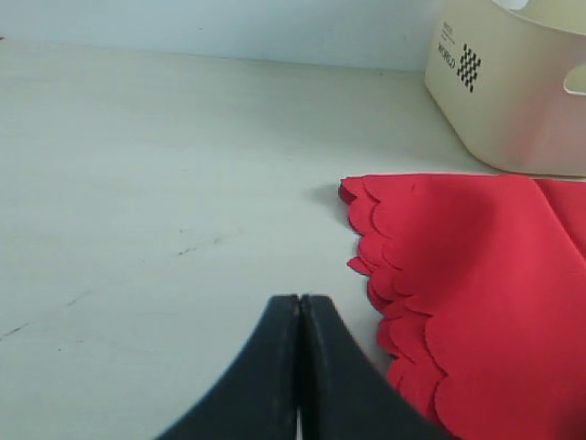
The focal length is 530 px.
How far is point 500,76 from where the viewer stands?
18.49 inches

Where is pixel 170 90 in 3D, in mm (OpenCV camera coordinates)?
(-130, -137, 561)

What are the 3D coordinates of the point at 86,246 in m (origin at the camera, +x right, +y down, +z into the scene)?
(-0.141, 0.018, 0.369)

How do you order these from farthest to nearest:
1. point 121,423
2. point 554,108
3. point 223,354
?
point 554,108, point 223,354, point 121,423

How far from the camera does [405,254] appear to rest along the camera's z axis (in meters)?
0.387

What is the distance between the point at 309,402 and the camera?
0.310ft

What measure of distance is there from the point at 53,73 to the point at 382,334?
1.470 feet

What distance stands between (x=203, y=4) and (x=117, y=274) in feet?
1.240

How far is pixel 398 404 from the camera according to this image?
77mm

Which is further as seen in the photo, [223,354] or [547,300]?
[547,300]

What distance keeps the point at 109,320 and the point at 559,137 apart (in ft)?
1.267

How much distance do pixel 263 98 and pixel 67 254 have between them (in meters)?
0.288

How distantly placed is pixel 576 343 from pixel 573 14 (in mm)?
419

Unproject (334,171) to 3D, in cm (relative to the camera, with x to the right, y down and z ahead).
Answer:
(3.7, -4.3, 47.4)

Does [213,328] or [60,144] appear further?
[60,144]

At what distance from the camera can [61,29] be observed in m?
0.612

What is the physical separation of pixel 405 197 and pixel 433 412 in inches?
7.34

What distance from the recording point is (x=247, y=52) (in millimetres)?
643

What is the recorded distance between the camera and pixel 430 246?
1.286 ft

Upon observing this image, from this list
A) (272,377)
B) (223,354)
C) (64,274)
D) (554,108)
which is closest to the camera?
(272,377)

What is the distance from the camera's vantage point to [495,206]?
41.8 cm

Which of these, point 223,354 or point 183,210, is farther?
point 183,210

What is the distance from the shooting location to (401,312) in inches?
13.50
